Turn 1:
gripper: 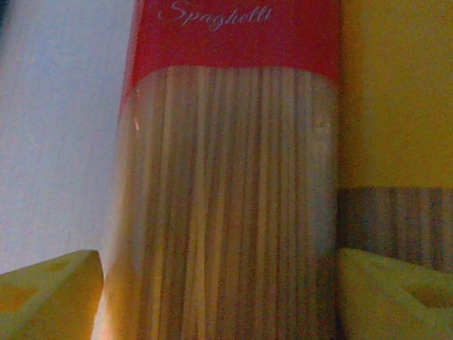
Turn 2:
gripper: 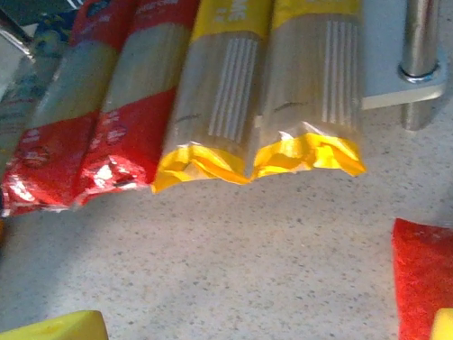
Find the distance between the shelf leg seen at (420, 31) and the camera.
23.5cm
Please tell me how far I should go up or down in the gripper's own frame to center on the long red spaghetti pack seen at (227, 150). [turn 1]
2.8cm up
